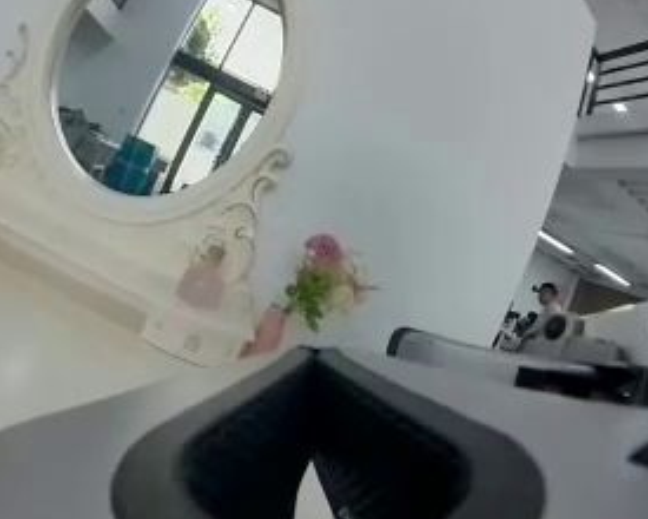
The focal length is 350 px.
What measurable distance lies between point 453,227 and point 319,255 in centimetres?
40.1

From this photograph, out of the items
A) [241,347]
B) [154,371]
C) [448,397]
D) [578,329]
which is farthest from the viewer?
[241,347]

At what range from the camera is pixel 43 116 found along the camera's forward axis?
0.53 meters

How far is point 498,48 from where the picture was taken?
0.77 meters

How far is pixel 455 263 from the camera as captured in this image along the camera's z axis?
0.87 metres

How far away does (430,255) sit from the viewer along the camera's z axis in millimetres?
843

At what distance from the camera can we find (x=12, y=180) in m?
0.54

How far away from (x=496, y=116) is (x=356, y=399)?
921 mm

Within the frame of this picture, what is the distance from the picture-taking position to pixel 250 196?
67.0cm

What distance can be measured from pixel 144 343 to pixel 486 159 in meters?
0.85

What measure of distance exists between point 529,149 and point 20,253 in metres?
1.19

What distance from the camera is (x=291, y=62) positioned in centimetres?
61.8

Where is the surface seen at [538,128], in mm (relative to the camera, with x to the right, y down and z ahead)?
(601, -336, 862)

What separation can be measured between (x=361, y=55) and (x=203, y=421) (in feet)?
2.51

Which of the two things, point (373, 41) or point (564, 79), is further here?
point (564, 79)

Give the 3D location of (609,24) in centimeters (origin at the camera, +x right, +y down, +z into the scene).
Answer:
(334.6, -245.9, 288.5)

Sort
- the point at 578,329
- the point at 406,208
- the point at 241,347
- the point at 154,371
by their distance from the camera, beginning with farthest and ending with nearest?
the point at 406,208 → the point at 241,347 → the point at 154,371 → the point at 578,329

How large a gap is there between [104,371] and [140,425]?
500mm

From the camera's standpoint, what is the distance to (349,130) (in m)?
0.71

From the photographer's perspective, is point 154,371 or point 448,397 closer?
point 448,397

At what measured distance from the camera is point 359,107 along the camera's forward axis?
0.70m

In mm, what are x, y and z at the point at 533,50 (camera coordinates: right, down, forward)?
(600, -550, 803)

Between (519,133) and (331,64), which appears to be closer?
(331,64)
